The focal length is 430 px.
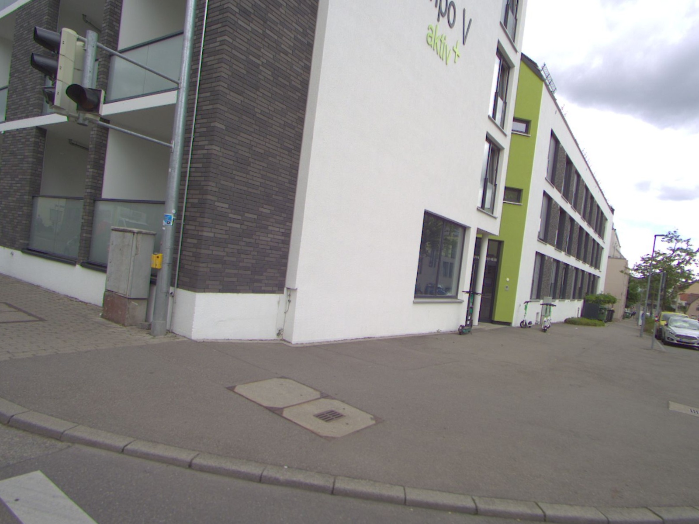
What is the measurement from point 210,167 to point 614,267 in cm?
5165

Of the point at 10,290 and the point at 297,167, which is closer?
the point at 297,167

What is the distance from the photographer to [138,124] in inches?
336

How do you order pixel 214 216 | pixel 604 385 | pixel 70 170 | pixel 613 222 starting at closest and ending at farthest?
1. pixel 214 216
2. pixel 604 385
3. pixel 70 170
4. pixel 613 222

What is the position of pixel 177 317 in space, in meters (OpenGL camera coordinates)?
(-2.50, -0.79, -6.47)

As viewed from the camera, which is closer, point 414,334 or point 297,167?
point 297,167

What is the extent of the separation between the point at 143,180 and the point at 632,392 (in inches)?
404

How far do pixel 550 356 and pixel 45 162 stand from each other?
13.2m

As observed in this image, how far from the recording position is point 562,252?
83.9 feet

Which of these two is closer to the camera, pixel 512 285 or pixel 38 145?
pixel 38 145

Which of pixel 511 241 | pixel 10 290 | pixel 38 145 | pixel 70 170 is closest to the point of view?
pixel 10 290

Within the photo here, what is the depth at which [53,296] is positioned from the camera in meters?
8.41

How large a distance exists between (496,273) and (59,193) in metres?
15.6

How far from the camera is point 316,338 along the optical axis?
7.91 m

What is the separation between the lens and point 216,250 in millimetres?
6355

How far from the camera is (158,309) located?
242 inches

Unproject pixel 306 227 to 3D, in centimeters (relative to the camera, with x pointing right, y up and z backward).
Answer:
(-72, 56, -751)

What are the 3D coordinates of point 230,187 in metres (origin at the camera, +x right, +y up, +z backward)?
(-1.72, 1.03, -6.40)

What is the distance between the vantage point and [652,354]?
1464 centimetres

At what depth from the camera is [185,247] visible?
21.0 feet

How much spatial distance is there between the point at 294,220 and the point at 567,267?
25.9 m

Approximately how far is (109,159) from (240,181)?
11.8 ft

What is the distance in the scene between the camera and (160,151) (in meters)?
9.33
